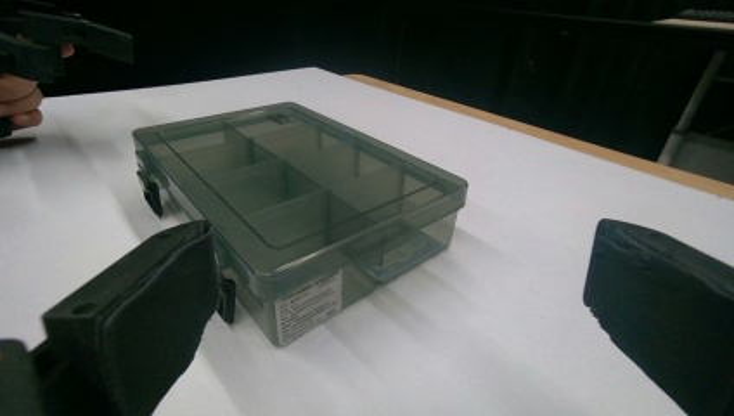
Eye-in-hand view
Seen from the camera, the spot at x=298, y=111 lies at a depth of 33.0 cm.
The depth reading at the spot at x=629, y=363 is 17.6 cm.
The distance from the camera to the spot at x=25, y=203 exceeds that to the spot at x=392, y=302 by 6.2 cm.
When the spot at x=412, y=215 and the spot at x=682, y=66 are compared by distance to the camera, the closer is the spot at x=412, y=215.
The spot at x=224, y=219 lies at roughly 17.8 cm from the camera.
